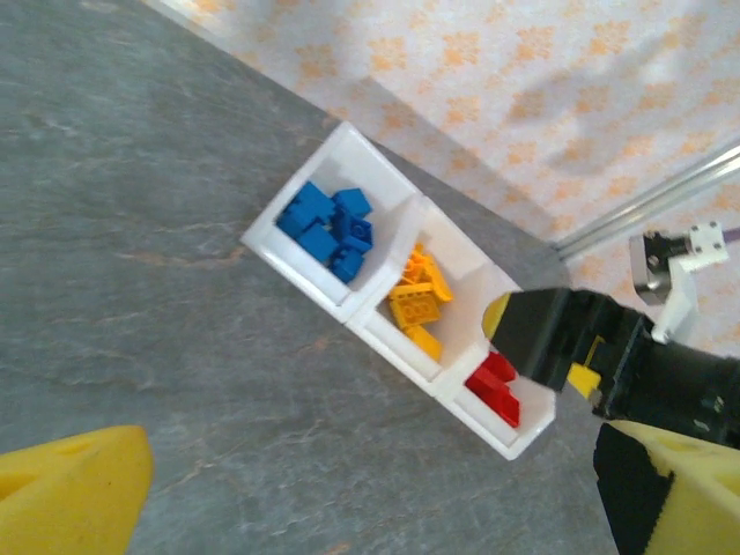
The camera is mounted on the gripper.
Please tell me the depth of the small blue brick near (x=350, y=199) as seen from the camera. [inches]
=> 19.8 in
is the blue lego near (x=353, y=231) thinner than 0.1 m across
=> yes
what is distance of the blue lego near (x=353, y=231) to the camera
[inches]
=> 18.4 in
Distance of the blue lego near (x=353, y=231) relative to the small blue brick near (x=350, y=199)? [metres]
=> 0.052 m
